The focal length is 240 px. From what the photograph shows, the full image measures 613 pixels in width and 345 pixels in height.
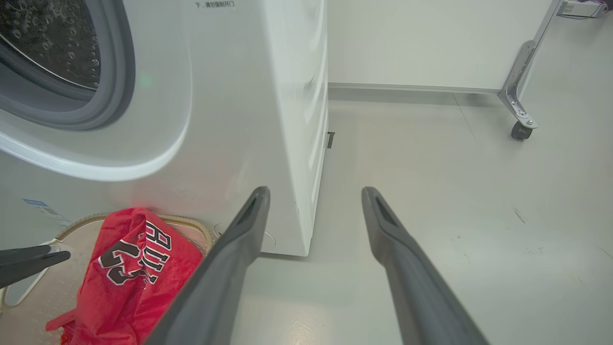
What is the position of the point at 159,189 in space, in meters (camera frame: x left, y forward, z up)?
(0.203, 0.328, -0.025)

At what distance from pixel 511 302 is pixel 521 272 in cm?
6.7

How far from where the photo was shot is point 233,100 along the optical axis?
0.21 m

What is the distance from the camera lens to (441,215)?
516 millimetres

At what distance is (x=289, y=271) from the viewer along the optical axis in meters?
0.44

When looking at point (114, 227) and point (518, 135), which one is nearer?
point (114, 227)

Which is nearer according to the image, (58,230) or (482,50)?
(58,230)

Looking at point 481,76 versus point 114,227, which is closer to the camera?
point 114,227

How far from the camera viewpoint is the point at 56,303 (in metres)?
0.34

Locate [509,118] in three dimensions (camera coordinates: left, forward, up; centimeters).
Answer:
(-67.6, 75.4, 17.7)

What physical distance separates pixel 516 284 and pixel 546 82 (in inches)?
37.28

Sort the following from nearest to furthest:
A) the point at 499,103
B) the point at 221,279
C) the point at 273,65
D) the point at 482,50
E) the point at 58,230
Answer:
the point at 221,279 < the point at 273,65 < the point at 58,230 < the point at 482,50 < the point at 499,103

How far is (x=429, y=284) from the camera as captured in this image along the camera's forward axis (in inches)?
2.39

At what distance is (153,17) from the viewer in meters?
0.18

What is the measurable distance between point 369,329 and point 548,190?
55.2 cm

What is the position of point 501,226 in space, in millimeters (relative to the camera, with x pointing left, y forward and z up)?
(-416, 486, -116)

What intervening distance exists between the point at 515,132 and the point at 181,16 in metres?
0.87

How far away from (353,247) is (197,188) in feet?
1.03

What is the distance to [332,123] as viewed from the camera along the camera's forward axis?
2.545 feet

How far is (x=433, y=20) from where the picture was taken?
626 mm

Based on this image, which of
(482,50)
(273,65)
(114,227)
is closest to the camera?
(273,65)

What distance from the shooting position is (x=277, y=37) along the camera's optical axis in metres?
0.18

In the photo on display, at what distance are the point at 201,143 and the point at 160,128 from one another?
6.1 centimetres
